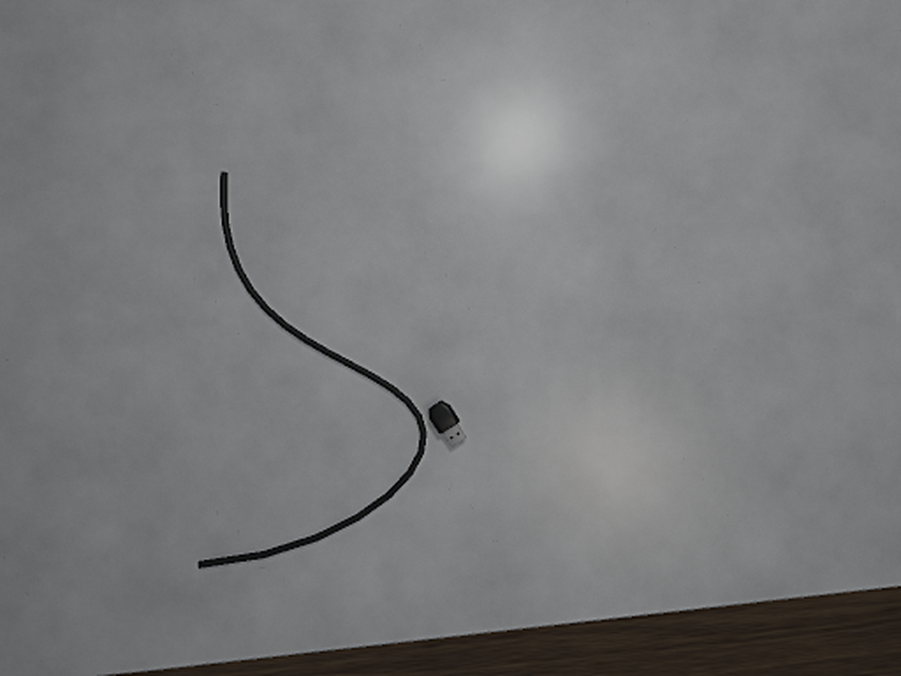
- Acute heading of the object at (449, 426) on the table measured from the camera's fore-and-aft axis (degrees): 34°
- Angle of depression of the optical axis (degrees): 89°
